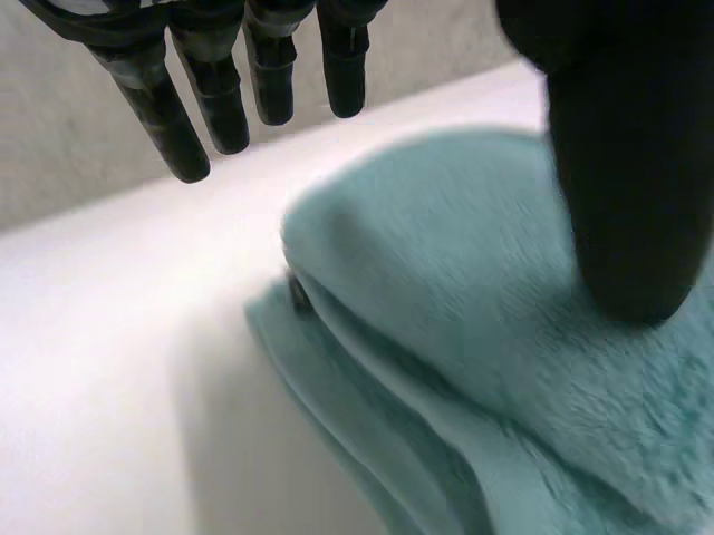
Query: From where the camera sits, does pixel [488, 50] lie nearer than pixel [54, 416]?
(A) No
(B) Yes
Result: A
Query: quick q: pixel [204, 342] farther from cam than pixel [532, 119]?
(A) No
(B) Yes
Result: A
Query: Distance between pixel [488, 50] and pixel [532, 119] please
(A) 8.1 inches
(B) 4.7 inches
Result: A
